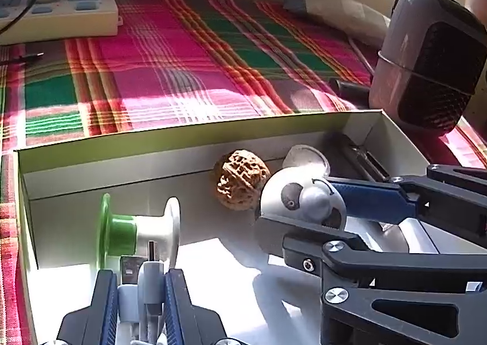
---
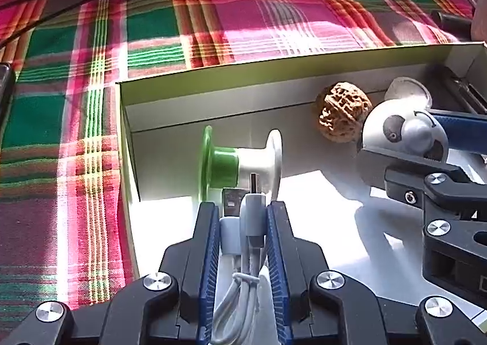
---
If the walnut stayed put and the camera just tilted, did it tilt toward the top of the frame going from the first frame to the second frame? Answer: no
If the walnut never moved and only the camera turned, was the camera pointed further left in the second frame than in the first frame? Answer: yes
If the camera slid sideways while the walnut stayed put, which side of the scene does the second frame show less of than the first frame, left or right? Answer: right
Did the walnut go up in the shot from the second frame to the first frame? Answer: no
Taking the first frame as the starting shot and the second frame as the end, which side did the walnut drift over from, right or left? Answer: left
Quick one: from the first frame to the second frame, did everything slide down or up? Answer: up
